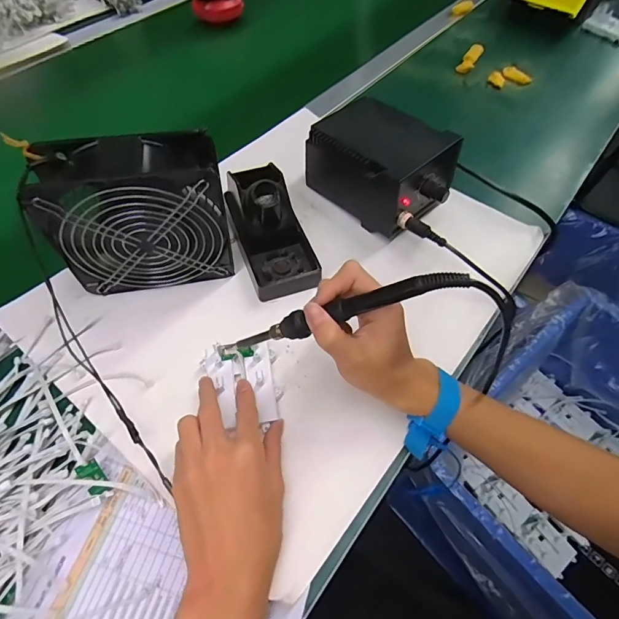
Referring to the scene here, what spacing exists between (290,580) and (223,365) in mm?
181

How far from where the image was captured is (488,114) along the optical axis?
0.65m

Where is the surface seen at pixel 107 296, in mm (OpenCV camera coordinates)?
(-210, -13, 430)

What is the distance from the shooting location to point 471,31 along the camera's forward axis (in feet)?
2.41

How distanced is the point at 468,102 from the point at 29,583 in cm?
77.9

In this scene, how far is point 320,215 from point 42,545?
0.41m

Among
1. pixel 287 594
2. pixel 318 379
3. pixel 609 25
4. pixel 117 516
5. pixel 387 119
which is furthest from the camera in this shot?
pixel 609 25

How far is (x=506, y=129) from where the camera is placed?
647 mm

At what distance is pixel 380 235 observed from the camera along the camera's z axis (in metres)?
0.48

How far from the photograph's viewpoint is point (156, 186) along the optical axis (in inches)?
13.22

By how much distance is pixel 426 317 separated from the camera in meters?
0.39

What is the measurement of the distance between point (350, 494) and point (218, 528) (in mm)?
121

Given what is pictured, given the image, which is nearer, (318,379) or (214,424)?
(214,424)

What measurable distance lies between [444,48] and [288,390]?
0.67 m

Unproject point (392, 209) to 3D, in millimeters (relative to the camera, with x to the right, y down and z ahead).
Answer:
(91, -109, 453)

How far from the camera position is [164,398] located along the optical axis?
14.65 inches

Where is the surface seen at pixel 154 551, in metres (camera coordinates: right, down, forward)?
(-0.117, 0.183, 0.313)

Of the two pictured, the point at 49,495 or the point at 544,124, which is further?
the point at 544,124

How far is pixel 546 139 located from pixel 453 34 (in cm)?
27.9

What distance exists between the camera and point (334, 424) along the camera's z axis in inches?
15.04

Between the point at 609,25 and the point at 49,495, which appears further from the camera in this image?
the point at 609,25

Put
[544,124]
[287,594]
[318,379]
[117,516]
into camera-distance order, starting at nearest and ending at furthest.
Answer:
[287,594] → [117,516] → [318,379] → [544,124]

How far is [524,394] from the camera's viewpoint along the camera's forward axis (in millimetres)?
778
